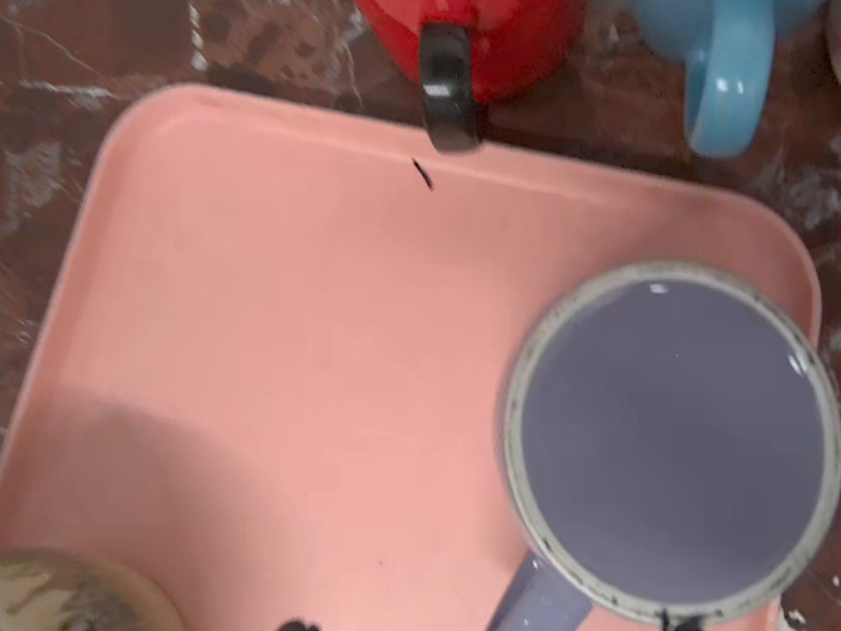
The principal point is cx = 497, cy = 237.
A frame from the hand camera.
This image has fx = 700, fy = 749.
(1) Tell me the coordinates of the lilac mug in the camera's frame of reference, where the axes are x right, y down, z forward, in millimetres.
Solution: 44, 40, 156
